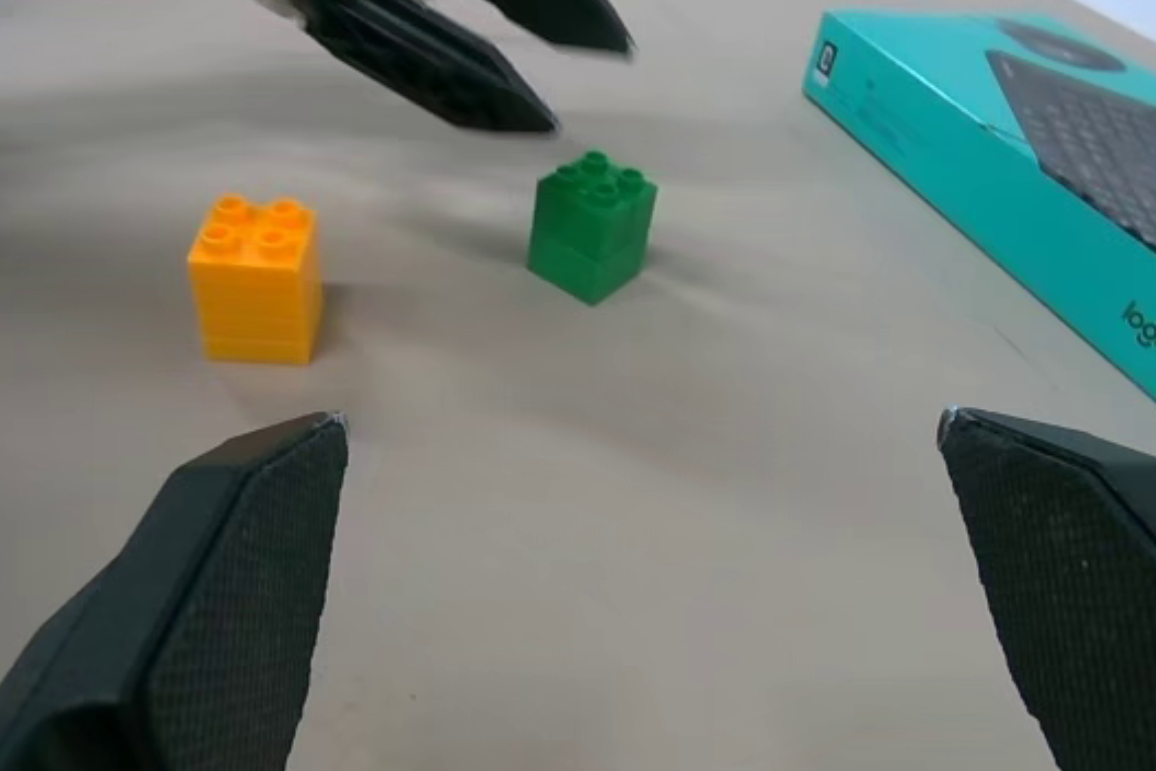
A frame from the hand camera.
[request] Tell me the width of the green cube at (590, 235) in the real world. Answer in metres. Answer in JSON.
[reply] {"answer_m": 0.043}
